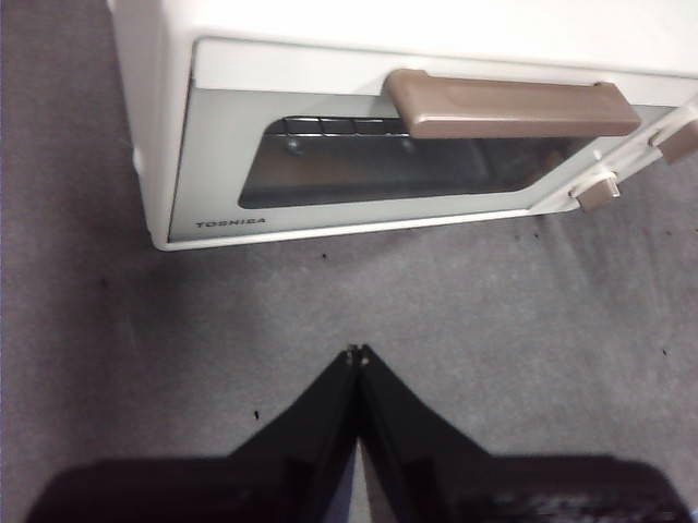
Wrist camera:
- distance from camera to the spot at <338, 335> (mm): 352
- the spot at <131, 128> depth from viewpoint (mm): 308
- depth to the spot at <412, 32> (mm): 189
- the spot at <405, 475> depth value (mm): 70
